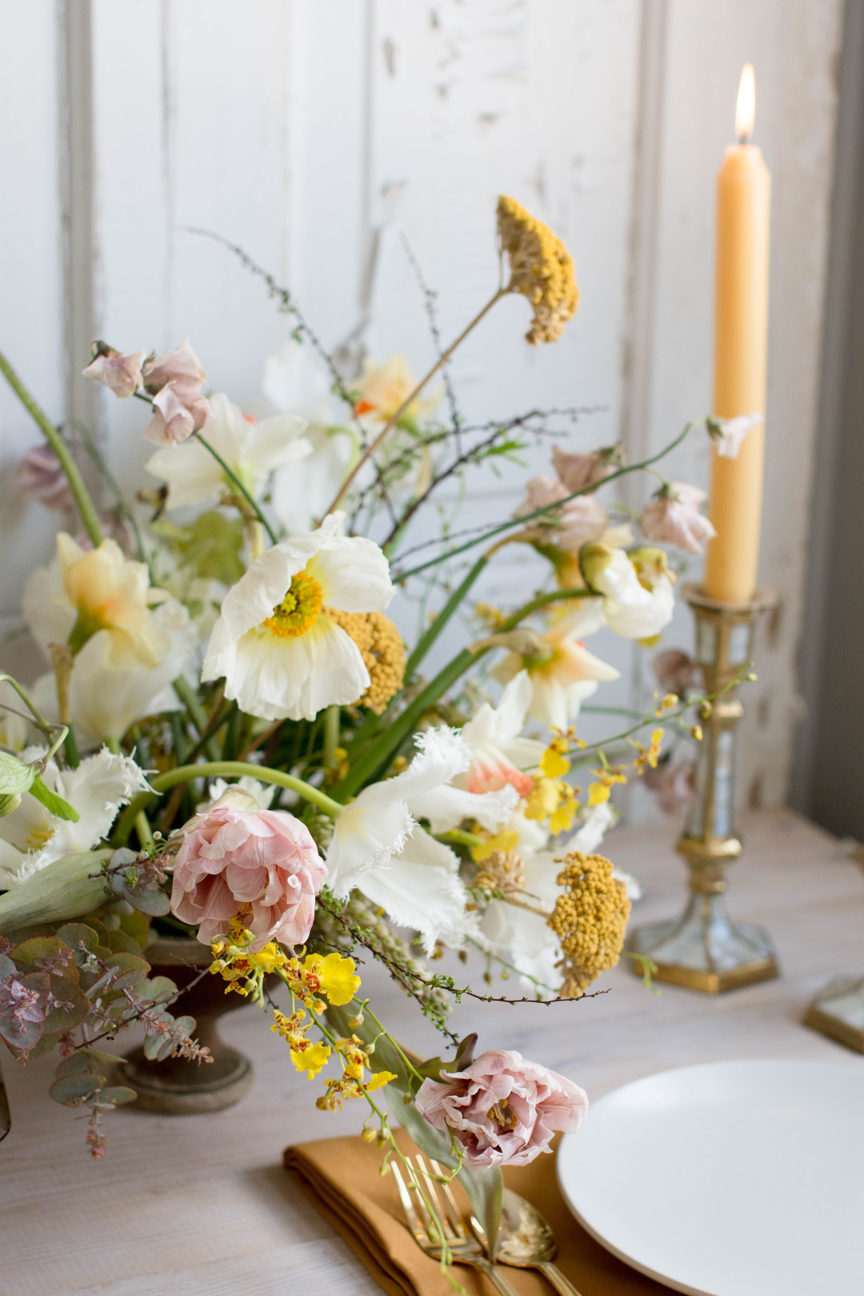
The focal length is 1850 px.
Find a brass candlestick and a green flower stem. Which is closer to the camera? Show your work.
Brass candlestick: pixel (713, 826), depth ~ 86.9 cm
Green flower stem: pixel (547, 507), depth ~ 74.6 cm
Comparison: 74.6 < 86.9
Answer: green flower stem
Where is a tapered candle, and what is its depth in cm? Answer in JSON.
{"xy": [740, 355], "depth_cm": 80.6}
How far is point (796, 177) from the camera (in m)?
1.01
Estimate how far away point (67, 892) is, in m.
0.63
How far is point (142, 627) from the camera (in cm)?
72.3
